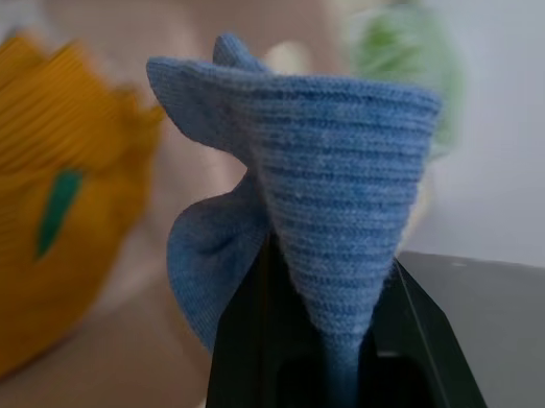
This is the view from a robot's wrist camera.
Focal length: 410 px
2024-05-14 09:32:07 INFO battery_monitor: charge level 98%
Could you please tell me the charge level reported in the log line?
The reported charge level is 98%.
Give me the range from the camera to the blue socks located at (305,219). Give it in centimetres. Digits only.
5.6
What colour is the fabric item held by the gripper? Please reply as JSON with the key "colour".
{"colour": "blue"}
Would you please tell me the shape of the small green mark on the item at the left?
The green mark is a long, narrow strip.
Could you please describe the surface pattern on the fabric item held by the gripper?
It has a pattern of raised lines running across it.
